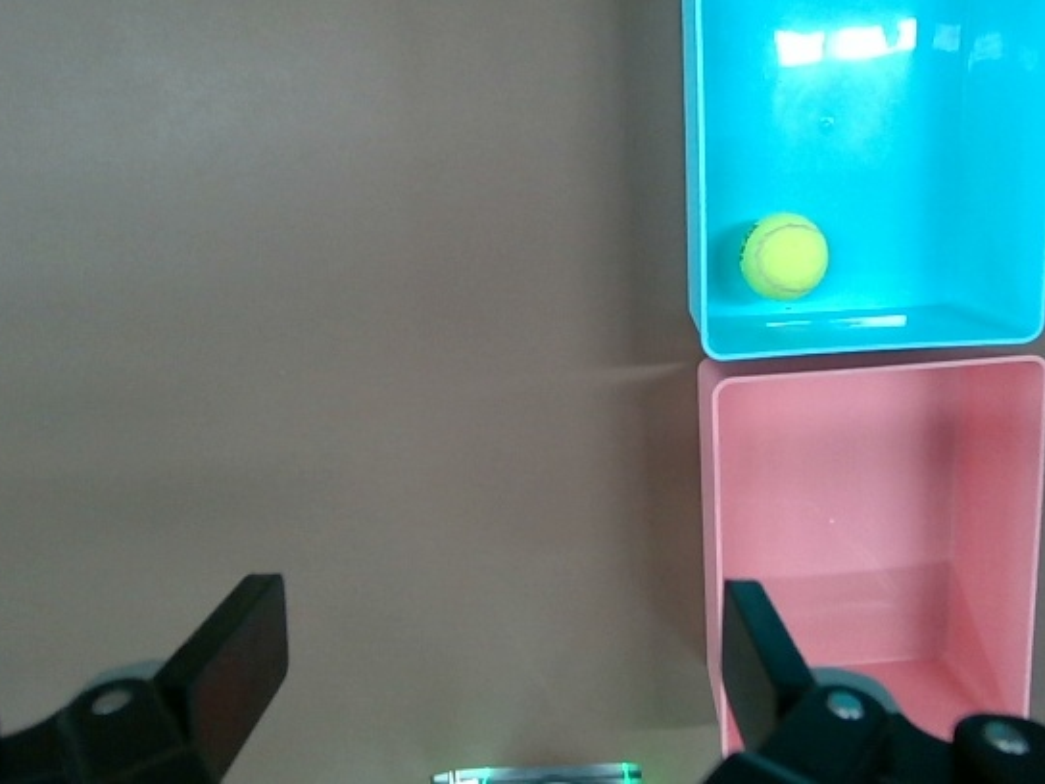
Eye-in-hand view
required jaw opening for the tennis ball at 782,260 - 6.2 cm
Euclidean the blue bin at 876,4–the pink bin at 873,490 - 40.1 cm
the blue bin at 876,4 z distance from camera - 57.0 cm
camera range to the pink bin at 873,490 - 64.6 cm
